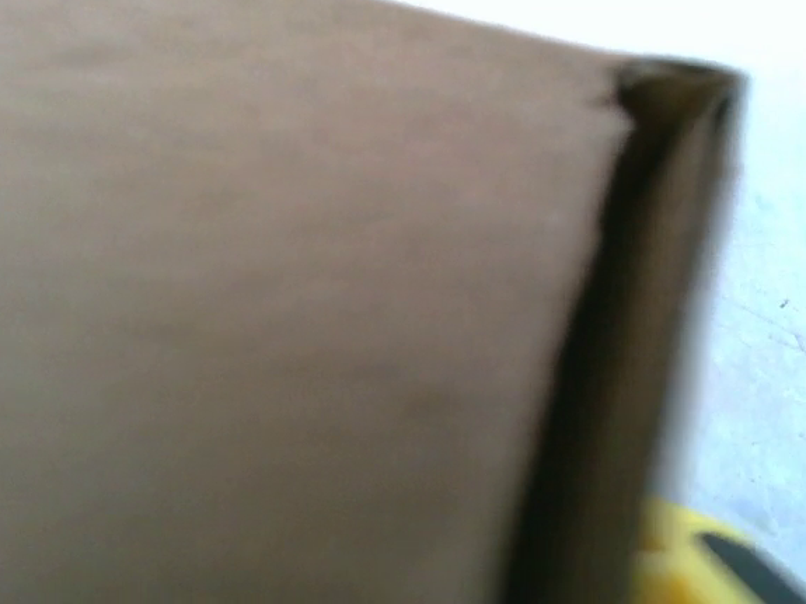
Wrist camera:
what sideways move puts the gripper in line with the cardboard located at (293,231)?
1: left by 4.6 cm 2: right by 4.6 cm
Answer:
1
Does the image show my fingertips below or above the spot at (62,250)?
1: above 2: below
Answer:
2
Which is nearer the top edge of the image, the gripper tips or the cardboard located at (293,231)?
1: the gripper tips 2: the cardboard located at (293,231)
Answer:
2
